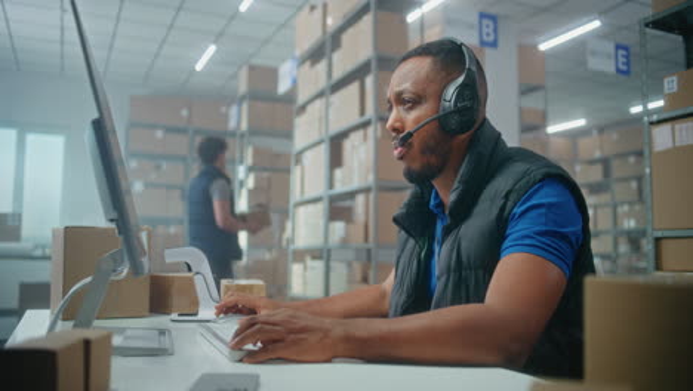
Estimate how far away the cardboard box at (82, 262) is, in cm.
132.6
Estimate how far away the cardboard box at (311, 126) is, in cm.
414.5
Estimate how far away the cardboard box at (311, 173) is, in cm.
398.2
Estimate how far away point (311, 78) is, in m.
4.266
